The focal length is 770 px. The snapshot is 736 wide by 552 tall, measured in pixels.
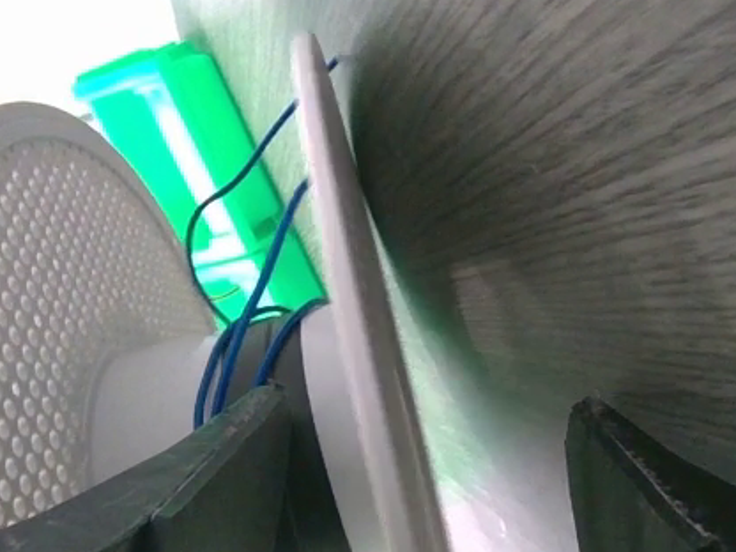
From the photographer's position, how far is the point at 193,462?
4.15 inches

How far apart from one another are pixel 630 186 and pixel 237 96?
14.02 inches

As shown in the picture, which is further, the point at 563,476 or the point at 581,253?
the point at 563,476

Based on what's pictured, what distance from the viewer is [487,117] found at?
0.134 meters

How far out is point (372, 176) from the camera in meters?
0.232

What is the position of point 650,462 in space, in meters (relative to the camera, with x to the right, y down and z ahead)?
(0.039, 0.026, 0.100)

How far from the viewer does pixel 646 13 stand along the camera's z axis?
0.268 ft

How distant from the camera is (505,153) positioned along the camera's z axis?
0.441ft

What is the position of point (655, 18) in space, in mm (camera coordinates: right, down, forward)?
(31, -27, 80)

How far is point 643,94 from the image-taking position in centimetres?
8.9

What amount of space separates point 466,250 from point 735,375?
3.57 inches

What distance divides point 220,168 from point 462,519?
0.241m

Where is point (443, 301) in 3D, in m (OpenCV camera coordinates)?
(0.023, 0.008, 0.225)

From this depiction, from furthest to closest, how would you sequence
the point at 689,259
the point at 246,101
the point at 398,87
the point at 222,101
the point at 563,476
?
the point at 222,101, the point at 246,101, the point at 563,476, the point at 398,87, the point at 689,259

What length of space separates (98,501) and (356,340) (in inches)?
1.92

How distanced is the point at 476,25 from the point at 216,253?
372 mm

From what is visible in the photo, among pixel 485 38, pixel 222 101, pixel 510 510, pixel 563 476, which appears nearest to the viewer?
pixel 485 38

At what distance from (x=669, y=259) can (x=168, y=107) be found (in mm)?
381

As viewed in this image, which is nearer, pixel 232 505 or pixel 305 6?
pixel 232 505

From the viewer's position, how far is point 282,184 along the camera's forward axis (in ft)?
1.433

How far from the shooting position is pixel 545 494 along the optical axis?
222mm

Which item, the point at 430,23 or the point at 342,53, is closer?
the point at 430,23

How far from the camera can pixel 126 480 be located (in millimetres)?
100
